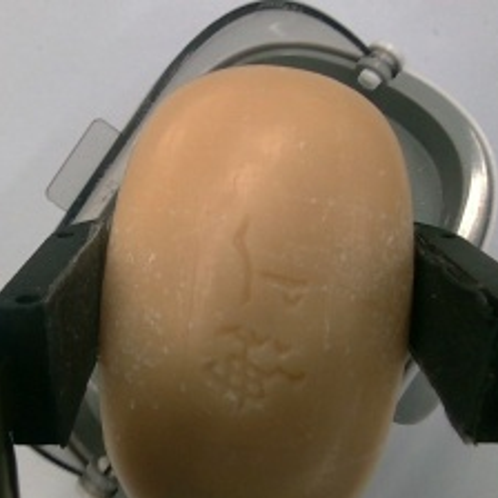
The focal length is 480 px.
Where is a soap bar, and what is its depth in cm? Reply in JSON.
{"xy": [256, 283], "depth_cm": 7.8}
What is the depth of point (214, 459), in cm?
8.0
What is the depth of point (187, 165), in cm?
8.4
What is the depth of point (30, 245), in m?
0.17
